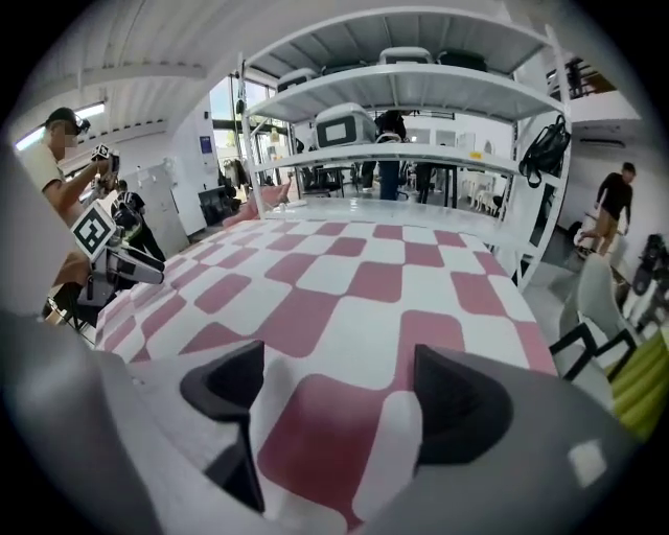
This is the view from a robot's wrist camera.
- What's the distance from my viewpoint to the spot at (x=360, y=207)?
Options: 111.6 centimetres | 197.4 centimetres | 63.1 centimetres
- 111.6 centimetres
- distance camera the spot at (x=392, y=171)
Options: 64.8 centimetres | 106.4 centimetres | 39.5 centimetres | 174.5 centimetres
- 174.5 centimetres
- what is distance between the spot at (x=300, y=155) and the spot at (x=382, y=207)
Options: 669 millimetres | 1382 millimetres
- 669 millimetres
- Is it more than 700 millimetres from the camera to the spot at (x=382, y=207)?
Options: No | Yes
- Yes
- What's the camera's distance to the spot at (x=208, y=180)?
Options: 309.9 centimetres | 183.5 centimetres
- 309.9 centimetres
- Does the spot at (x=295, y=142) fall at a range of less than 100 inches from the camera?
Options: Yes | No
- Yes
